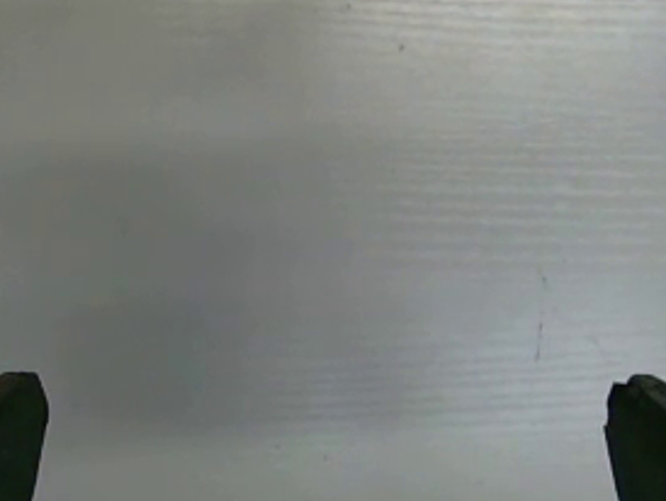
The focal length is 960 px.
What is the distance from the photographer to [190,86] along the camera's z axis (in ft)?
0.967

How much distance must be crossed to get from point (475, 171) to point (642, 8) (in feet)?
0.236

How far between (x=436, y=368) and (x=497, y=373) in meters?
0.021

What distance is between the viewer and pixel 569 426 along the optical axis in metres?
0.328

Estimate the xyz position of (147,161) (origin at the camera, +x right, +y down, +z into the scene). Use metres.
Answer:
(-0.058, -0.028, 0.300)

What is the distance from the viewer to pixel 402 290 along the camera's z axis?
0.314 metres

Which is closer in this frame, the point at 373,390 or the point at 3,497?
the point at 3,497

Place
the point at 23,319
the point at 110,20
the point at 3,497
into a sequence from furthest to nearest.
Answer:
the point at 23,319 > the point at 110,20 > the point at 3,497

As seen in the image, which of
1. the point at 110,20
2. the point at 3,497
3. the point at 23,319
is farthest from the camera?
the point at 23,319

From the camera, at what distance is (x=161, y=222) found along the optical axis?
30.4 cm

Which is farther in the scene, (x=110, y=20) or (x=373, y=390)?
(x=373, y=390)

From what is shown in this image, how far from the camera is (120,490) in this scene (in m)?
0.326

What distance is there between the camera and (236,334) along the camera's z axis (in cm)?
31.5

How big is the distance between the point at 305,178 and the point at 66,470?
128 millimetres

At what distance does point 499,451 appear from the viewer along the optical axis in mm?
329

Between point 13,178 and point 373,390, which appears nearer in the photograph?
point 13,178

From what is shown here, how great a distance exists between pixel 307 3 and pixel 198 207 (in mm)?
72

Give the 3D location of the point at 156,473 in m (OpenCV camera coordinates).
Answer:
(-0.060, 0.076, 0.325)

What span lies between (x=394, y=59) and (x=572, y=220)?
0.078 metres

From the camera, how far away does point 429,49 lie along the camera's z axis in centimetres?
29.5

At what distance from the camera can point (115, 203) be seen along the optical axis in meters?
0.302

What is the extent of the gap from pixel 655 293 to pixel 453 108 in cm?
9.3

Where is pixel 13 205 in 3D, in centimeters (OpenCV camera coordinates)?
(-10.0, -1.4, 30.1)
